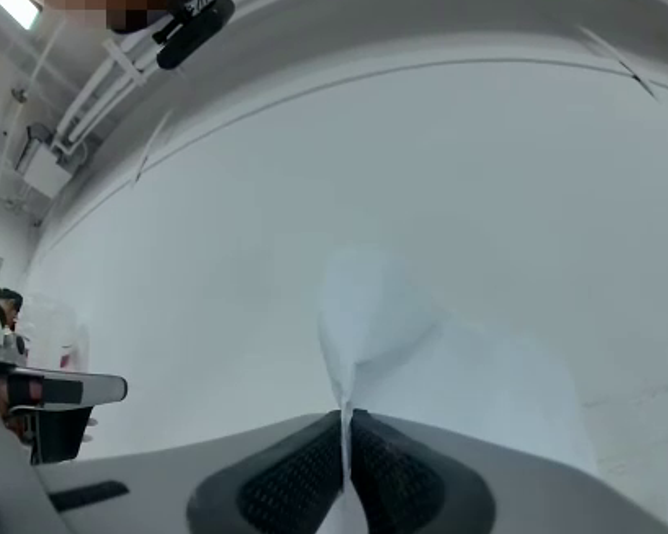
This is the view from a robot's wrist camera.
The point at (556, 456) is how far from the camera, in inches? 8.4
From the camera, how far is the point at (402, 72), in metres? 0.741
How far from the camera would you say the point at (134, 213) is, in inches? 38.0
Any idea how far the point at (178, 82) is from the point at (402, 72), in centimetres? 184.0
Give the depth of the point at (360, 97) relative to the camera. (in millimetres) 744
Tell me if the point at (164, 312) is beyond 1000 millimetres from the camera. no
